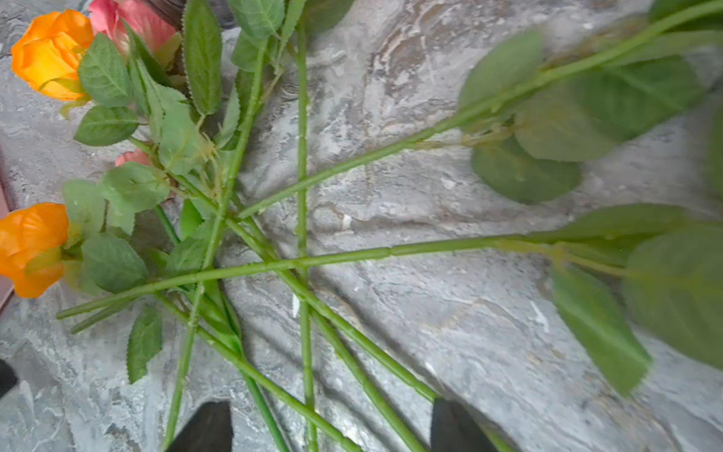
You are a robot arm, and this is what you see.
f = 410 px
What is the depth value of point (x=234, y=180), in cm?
23.7 cm.
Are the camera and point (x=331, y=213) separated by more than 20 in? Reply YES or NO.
NO.
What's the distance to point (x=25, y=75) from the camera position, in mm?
276 mm.
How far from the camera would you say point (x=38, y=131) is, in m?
0.386 m.
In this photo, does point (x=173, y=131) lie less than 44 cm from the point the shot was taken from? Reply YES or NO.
YES.
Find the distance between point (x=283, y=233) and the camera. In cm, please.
25.1 cm.
